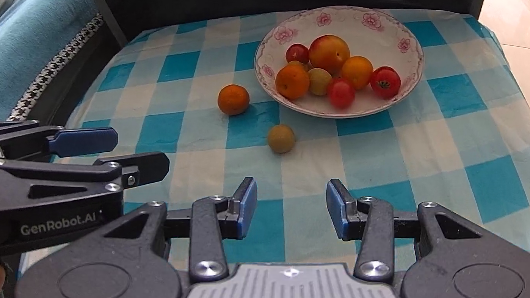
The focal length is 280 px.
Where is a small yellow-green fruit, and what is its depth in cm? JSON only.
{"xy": [281, 138], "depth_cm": 25.4}
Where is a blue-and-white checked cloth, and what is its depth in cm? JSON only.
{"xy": [458, 121], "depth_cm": 25.0}
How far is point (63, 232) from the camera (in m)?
0.07
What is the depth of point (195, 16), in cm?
42.2
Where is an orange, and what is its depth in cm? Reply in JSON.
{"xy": [233, 99], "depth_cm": 28.3}
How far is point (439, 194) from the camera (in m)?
0.21
